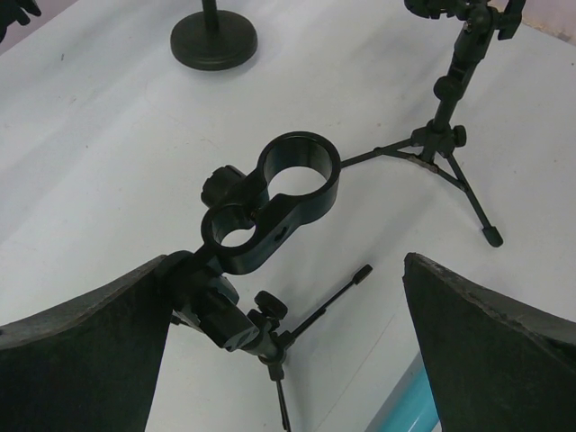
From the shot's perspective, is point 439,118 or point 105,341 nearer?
point 105,341

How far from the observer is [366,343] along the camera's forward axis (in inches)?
14.31

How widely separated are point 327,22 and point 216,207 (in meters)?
0.500

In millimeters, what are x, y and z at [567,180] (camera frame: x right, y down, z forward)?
(300, -38, 410)

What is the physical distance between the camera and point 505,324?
8.1 centimetres

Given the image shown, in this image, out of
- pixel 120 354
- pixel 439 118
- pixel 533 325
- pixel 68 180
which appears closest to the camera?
pixel 533 325

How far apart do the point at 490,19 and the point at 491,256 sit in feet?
0.741

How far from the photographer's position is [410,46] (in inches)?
20.06

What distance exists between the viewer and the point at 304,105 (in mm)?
486

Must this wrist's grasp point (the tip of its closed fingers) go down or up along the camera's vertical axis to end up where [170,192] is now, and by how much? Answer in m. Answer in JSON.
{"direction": "up", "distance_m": 0.046}

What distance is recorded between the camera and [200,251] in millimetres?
123

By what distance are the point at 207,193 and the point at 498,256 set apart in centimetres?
34.8

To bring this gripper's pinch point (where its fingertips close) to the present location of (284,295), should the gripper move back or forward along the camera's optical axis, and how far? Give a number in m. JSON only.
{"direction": "forward", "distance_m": 0.240}

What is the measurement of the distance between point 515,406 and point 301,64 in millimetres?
500

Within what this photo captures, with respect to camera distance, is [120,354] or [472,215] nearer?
[120,354]

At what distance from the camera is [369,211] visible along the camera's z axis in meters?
0.418

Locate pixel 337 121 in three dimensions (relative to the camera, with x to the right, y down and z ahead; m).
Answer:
(0.061, -0.114, 0.471)

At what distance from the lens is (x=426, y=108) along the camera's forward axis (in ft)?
1.530

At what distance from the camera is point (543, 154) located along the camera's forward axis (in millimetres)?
426

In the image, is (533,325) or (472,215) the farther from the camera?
(472,215)

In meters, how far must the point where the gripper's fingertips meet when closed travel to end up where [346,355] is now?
0.246

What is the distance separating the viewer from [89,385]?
0.084 meters

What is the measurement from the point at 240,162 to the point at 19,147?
0.300m

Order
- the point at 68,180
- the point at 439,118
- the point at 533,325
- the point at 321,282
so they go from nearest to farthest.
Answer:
the point at 533,325
the point at 439,118
the point at 321,282
the point at 68,180

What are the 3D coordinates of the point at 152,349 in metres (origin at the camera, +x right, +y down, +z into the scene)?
(-0.043, 0.042, 0.121)

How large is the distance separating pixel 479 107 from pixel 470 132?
0.129 ft

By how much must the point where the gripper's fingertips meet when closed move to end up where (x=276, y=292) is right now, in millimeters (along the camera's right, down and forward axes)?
(-12, 59, 243)
